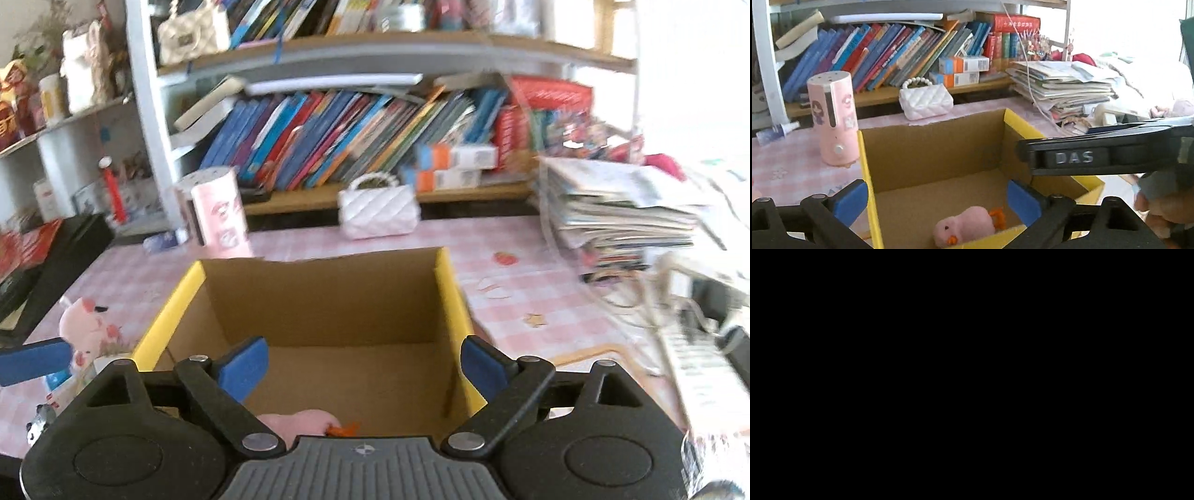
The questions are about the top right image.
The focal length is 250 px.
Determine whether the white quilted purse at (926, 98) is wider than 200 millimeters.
Nope
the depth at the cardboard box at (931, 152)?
Maybe 38.4 centimeters.
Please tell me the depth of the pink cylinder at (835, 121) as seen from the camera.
40.6 centimeters, roughly.
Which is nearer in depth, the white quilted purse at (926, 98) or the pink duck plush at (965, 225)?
It looks like the pink duck plush is nearer.
